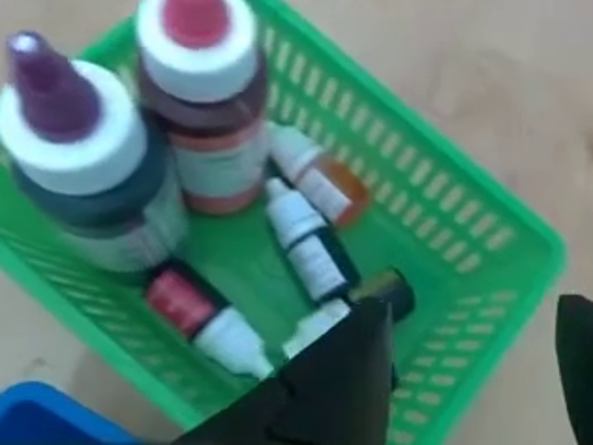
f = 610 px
the purple-capped bottle at (x=72, y=149) depth from viewpoint: 5.4 inches.
the green basket at (x=455, y=233) camera distance: 8.4 inches.
estimated depth of the spot at (x=344, y=126): 8.4 inches.
the spot at (x=179, y=124) or the spot at (x=64, y=374) in front: The spot at (x=179, y=124).
point-to-point distance the pink-capped bottle at (x=199, y=64)–the spot at (x=179, y=124): 0.9 inches.
the spot at (x=351, y=154) or the pink-capped bottle at (x=199, y=64) nearer camera: The pink-capped bottle at (x=199, y=64).
the spot at (x=297, y=207) depth estimate: 8.6 inches.
